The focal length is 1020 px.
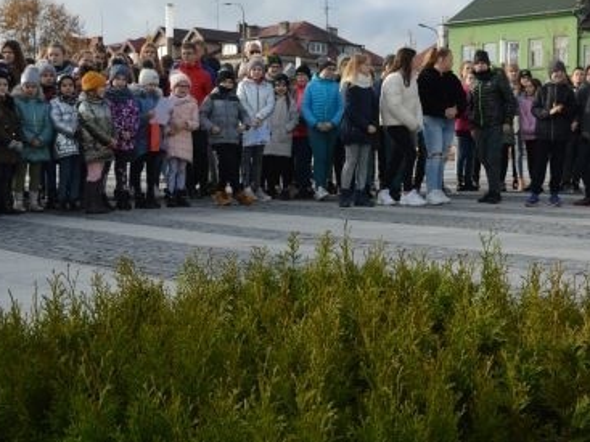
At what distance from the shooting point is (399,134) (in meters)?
14.3

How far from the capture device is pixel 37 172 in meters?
14.0

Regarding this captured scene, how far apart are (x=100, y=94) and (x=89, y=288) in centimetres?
677

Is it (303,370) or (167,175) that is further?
(167,175)

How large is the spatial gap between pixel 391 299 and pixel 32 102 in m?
10.4

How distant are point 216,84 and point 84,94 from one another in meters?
2.83

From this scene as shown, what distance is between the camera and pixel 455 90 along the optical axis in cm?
1473

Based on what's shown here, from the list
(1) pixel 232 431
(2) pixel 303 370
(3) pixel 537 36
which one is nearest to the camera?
(1) pixel 232 431

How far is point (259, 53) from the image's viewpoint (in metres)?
16.7

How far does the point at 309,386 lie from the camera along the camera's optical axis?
3.07 m

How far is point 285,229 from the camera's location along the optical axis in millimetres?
11623

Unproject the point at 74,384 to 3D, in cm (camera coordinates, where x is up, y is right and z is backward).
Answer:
(-51, -69, -322)

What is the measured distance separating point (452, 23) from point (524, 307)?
75.4 meters

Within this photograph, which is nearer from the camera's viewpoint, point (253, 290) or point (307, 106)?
point (253, 290)

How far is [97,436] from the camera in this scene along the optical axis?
2.85 meters

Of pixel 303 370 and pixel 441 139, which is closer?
pixel 303 370

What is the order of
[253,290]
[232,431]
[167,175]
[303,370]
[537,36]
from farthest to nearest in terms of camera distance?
[537,36] > [167,175] > [253,290] > [303,370] > [232,431]

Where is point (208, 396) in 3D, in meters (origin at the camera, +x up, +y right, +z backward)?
(-0.50, -0.25, -2.93)

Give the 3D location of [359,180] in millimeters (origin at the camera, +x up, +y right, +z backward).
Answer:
(577, 923, -14628)

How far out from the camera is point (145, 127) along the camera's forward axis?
14.3 m

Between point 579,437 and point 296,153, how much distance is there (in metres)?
13.5

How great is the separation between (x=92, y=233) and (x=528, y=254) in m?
4.79

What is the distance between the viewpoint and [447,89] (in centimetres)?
1473
